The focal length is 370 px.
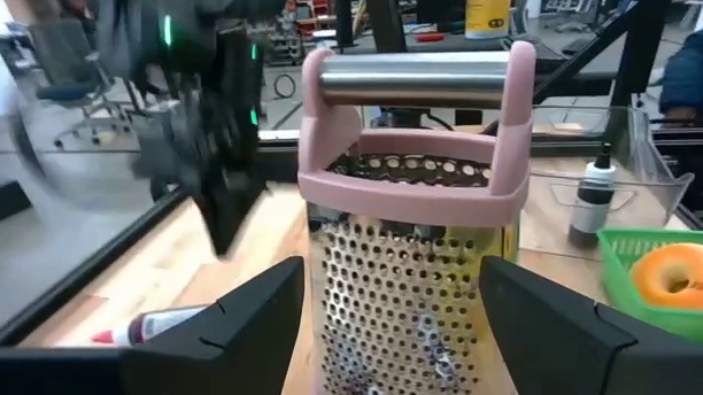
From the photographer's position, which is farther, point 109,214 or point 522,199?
point 109,214

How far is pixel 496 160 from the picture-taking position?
15.3 centimetres

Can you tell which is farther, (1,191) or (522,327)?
(1,191)

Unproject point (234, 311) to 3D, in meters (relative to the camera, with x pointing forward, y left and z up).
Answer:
(0.070, 0.022, -0.022)

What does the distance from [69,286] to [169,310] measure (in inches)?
6.97

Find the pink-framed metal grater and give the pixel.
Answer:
[415, 224]

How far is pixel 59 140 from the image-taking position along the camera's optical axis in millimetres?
4022

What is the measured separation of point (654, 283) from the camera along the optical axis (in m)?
0.32

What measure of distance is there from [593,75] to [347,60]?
926 millimetres

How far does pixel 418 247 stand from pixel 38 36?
4636 mm

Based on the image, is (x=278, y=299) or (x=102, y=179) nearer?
(x=278, y=299)

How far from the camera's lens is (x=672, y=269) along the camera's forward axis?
31.4cm

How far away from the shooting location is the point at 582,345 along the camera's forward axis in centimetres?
6.3

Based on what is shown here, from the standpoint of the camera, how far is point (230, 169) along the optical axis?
1.046ft

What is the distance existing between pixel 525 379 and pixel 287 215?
50.0 cm

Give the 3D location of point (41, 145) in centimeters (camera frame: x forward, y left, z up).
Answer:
(388.7, 319.4, 53.8)

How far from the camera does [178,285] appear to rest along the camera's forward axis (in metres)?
0.44

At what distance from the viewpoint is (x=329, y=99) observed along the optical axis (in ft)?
0.64
